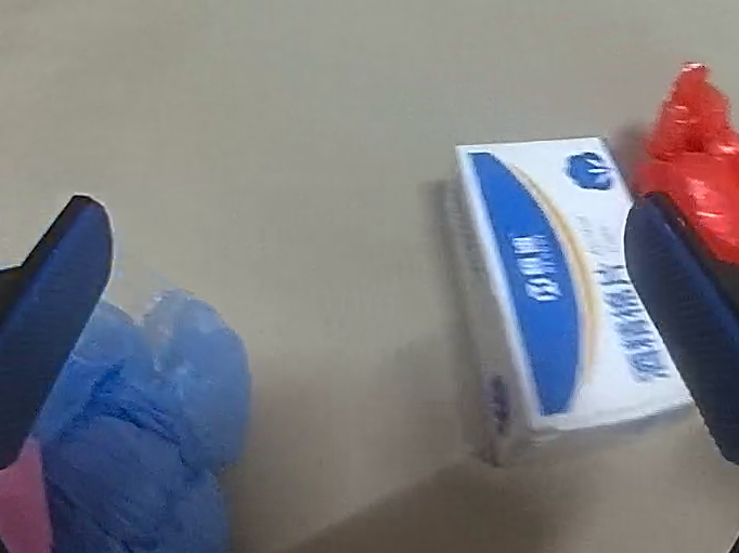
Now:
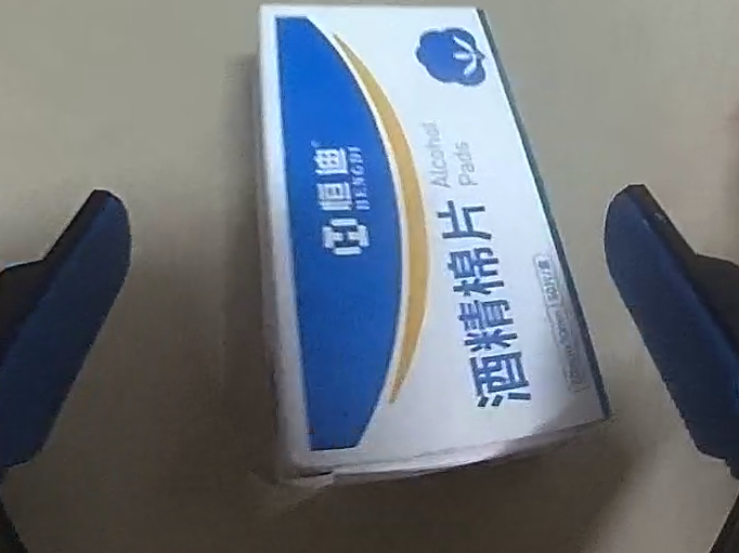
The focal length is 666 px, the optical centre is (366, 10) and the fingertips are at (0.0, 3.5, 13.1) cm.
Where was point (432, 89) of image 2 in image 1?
[579, 193]
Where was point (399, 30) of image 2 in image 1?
[551, 156]
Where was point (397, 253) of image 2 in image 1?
[575, 297]
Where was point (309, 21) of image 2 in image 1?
[491, 154]
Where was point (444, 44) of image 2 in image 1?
[582, 164]
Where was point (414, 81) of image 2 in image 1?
[566, 189]
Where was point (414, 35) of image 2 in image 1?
[561, 159]
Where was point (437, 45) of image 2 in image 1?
[577, 165]
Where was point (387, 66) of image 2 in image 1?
[548, 181]
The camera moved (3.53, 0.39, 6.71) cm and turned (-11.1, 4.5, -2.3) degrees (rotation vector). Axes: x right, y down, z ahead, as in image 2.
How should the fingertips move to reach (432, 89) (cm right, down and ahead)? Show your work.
In image 1: (579, 193)
Lens distortion: too large to triangulate
Estimated depth ≈ 14.1 cm
Right of the camera = (x − centre x) × depth ÷ focal length = (432 − 366) × 14.1 ÷ 666 = 1.4 cm
Down from the camera = (y − centre y) × depth ÷ focal length = (89 − 10) × 14.1 ÷ 666 = 1.7 cm
Offset = (right, down, depth) − fingertips = (1.4, 1.7, 14.1) − (0.0, 3.5, 13.1) = (1.4, -1.8, 1.0) cm
Would the fingertips close on that exact spot? maybe
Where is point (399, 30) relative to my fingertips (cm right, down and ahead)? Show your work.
In image 1: (551, 156)
Lens distortion: too large to triangulate
Estimated depth ≈ 15.2 cm
Right of the camera = (x − centre x) × depth ÷ focal length = (399 − 366) × 15.2 ÷ 666 = 0.8 cm
Down from the camera = (y − centre y) × depth ÷ focal length = (30 − 10) × 15.2 ÷ 666 = 0.5 cm
Offset = (right, down, depth) − fingertips = (0.8, 0.5, 15.2) − (0.0, 3.5, 13.1) = (0.8, -3.0, 2.1) cm
Would the fingertips close on that exact spot? no
